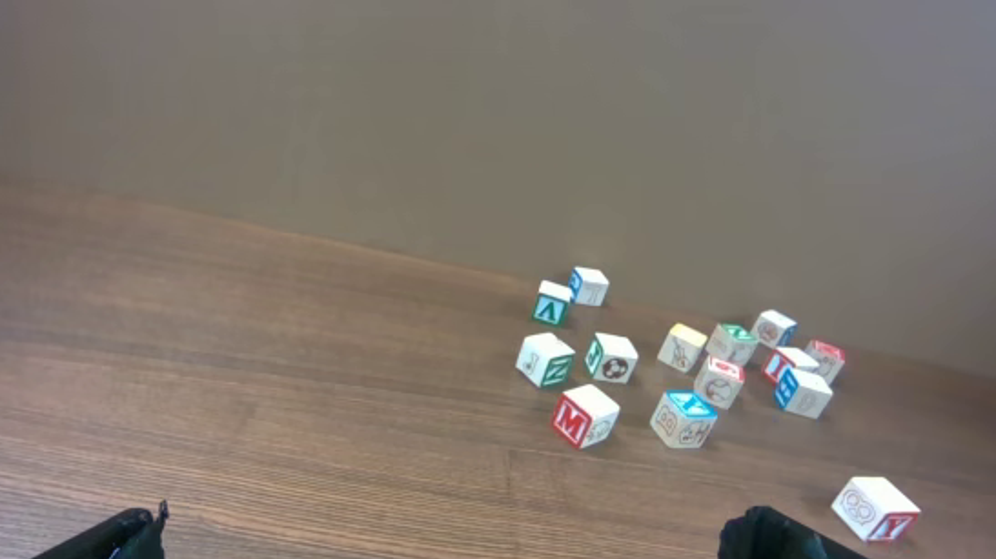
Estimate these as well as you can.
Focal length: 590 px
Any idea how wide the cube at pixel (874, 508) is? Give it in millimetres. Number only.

47

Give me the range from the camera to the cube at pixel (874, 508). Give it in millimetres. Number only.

384

